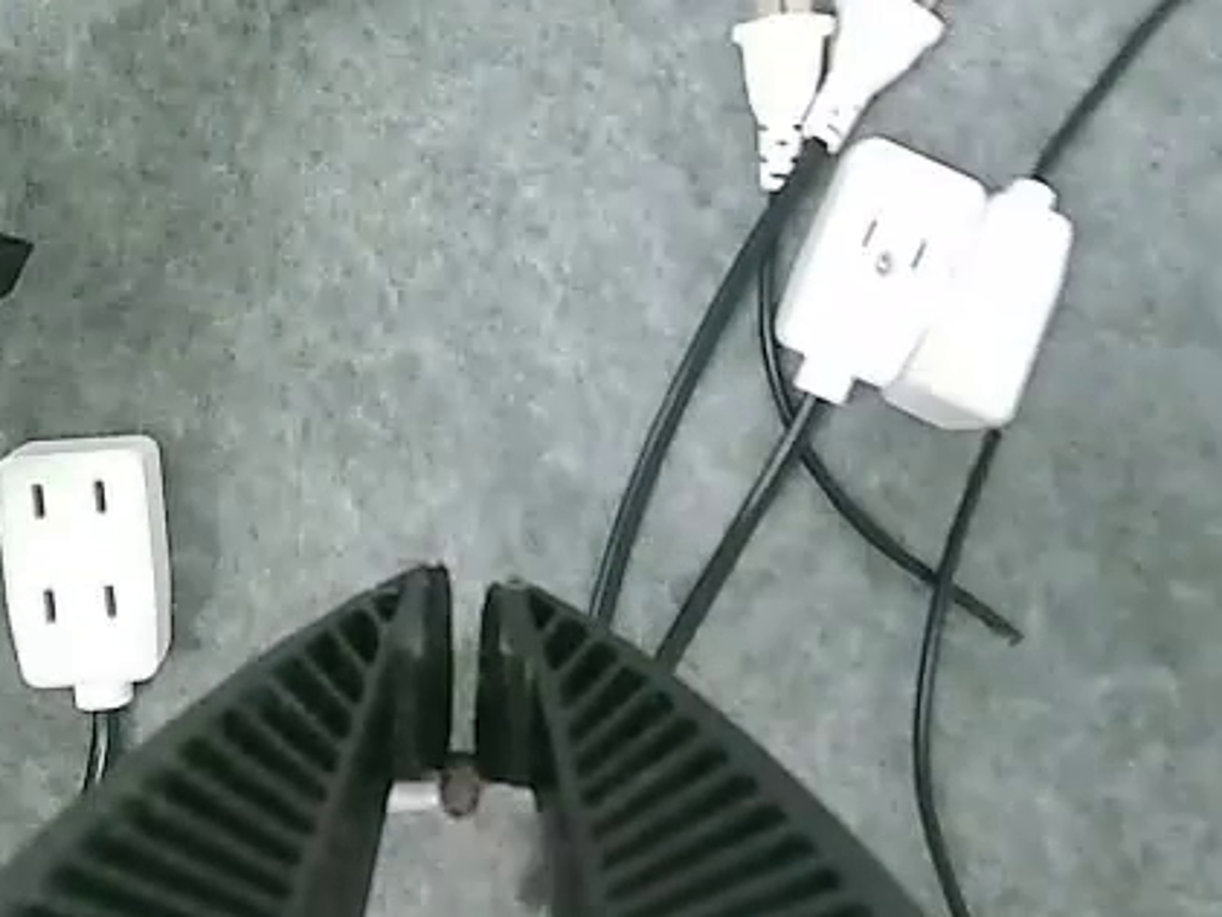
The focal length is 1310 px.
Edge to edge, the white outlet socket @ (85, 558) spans 1.3 inches.
